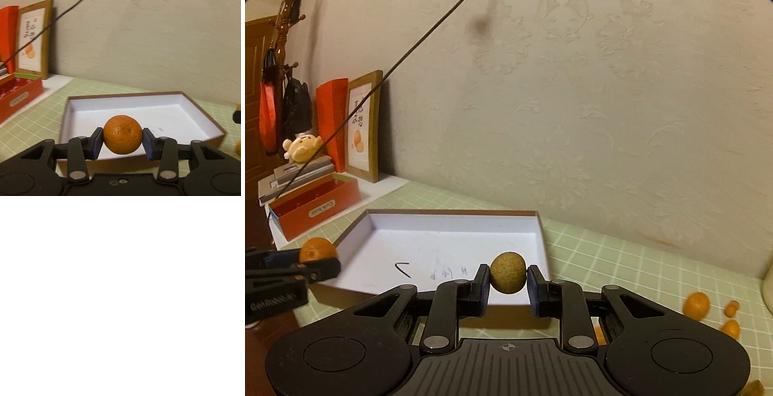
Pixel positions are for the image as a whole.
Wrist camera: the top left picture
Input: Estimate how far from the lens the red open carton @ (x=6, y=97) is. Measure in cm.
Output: 33.6
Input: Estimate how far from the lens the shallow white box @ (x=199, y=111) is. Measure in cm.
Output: 36.2
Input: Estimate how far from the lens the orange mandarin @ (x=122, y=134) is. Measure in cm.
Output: 13.4
